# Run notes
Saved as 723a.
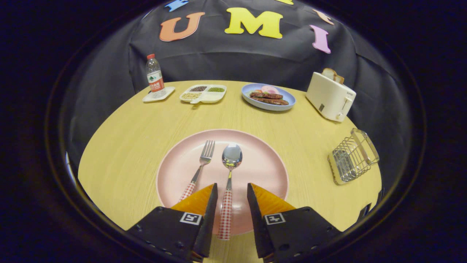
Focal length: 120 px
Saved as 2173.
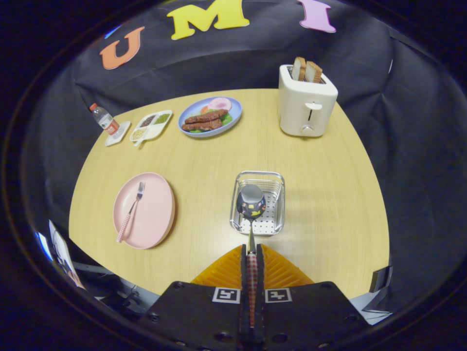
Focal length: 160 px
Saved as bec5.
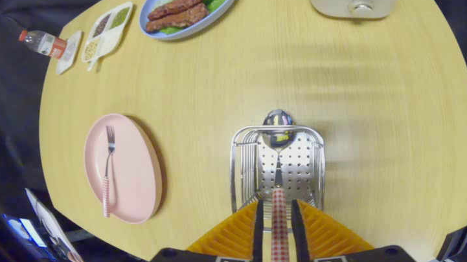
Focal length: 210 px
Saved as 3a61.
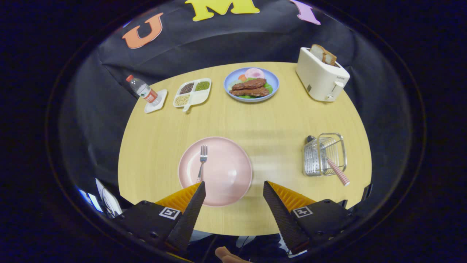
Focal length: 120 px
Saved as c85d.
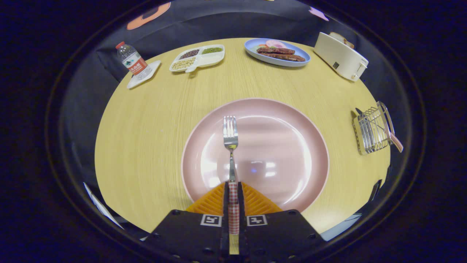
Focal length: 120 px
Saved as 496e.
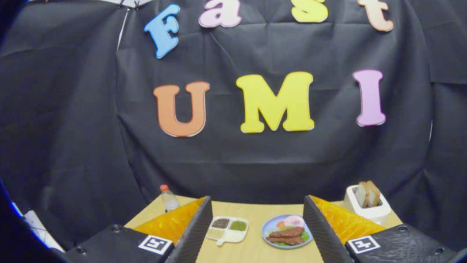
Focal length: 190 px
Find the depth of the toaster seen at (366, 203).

About 45.5 cm.

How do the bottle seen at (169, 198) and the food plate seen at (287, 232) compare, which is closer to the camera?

The food plate is closer to the camera.

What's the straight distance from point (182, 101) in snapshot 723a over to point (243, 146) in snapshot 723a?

About 29.5 cm apart.

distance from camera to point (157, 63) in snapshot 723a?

It's roughly 29.2 cm from the lens.

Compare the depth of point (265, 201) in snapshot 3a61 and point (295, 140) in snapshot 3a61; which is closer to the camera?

I'd say point (265, 201) in snapshot 3a61.

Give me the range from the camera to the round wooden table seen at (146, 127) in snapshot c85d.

I'd estimate 18.7 cm.

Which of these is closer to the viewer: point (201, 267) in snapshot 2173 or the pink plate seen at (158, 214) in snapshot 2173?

That's point (201, 267) in snapshot 2173.

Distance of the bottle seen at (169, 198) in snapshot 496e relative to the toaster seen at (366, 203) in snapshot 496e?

Around 70.9 cm, point to point.

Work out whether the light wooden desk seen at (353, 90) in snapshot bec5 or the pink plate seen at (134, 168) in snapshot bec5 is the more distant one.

The pink plate lies farther out.

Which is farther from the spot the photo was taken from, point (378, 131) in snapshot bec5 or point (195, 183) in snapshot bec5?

Point (195, 183) in snapshot bec5 is farther.

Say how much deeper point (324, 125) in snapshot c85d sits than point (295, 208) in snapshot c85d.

6.3 cm.

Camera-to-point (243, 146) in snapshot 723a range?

Around 22.8 cm.

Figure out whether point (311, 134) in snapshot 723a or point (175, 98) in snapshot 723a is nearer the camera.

Should be point (311, 134) in snapshot 723a.

